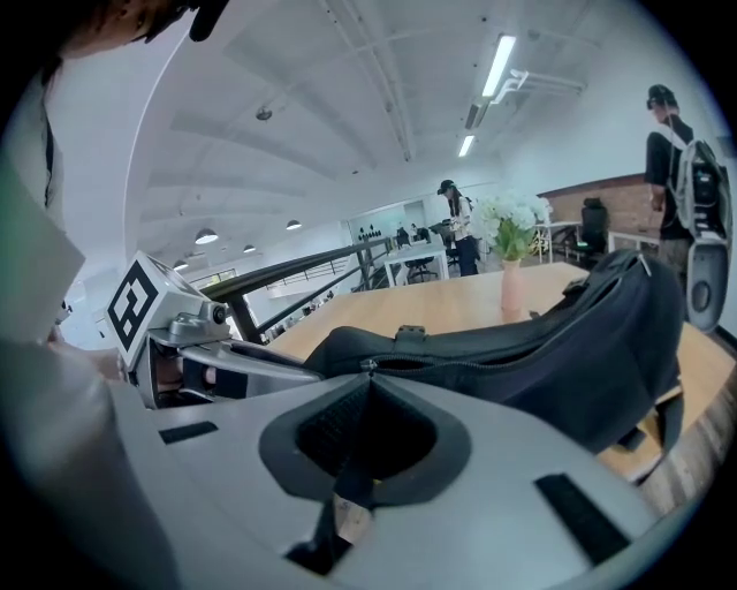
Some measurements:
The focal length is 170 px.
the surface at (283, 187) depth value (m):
4.63
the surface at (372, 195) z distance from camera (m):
5.32
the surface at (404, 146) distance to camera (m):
3.85
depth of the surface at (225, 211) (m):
4.21
